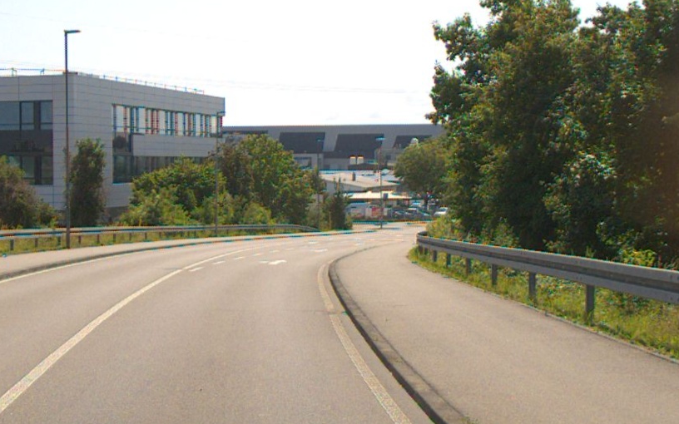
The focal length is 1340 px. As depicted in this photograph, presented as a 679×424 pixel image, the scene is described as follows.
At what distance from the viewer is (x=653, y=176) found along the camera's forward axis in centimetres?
2536

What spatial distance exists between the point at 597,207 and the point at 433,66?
22.7 meters

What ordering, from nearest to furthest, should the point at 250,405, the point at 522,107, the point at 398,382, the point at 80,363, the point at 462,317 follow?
the point at 250,405, the point at 398,382, the point at 80,363, the point at 462,317, the point at 522,107

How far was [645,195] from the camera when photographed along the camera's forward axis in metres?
24.7

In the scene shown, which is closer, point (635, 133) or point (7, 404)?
point (7, 404)

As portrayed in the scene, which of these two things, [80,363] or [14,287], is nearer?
[80,363]

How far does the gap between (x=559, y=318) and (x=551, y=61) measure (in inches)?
857

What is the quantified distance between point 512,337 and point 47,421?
681 cm

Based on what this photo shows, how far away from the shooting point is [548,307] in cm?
1840

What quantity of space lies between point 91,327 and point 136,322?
97 centimetres

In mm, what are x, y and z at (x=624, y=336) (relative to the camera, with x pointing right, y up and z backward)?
(2968, -1242, -14463)

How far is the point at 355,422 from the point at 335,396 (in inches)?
57.3

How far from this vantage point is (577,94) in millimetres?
30602

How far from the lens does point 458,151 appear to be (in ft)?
176

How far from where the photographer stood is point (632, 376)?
1134 centimetres

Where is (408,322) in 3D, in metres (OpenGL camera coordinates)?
(0.86, -1.31, -17.01)

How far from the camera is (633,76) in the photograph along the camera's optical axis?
25599mm

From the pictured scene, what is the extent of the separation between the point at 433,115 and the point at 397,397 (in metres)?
42.4

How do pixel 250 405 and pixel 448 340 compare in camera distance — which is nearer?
pixel 250 405

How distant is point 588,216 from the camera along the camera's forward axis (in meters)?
30.4

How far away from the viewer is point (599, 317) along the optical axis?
1726 cm

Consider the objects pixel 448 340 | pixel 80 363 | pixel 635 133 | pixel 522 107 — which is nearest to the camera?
pixel 80 363

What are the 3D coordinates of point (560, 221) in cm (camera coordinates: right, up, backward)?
(516, -21, -3223)
